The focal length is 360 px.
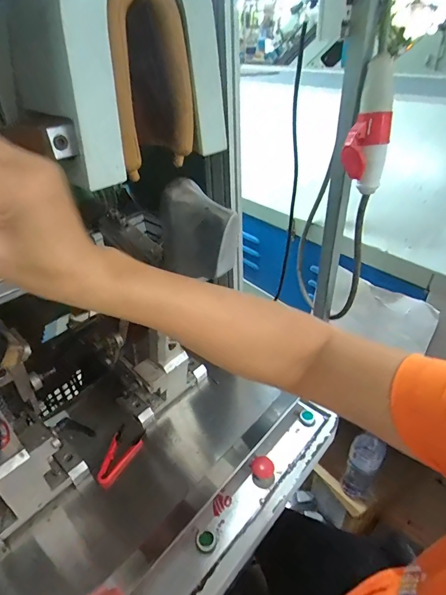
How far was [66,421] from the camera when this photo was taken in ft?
1.975

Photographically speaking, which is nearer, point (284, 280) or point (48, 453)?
point (48, 453)

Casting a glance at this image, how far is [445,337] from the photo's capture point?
0.869m

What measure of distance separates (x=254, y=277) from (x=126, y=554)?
81.1cm

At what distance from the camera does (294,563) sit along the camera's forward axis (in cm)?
75.8

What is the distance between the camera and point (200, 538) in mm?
549

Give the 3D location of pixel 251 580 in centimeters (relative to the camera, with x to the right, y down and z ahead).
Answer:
(8.2, 81.6, 104.9)

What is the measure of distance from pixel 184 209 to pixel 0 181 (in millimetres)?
242

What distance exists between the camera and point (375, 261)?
0.835m

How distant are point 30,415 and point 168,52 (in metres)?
0.577

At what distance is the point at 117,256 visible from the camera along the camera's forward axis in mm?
271

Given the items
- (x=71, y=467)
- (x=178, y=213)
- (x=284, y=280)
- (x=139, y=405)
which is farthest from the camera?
(x=284, y=280)

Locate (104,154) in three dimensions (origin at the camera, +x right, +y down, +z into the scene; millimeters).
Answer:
(-117, -142, 362)

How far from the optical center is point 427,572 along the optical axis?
0.276 meters

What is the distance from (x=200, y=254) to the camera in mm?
427

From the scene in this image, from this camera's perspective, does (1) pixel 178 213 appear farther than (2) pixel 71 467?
No

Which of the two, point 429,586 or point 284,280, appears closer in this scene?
point 429,586

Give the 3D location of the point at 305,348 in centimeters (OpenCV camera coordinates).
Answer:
(7.6, 4.7, 33.4)

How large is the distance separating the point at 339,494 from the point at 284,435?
0.626 m

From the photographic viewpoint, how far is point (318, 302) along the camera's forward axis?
0.865m

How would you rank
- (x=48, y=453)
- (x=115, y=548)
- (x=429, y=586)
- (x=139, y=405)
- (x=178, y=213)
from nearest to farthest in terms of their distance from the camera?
(x=429, y=586), (x=178, y=213), (x=48, y=453), (x=139, y=405), (x=115, y=548)

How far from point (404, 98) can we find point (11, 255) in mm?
975

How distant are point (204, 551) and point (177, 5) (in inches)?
27.44
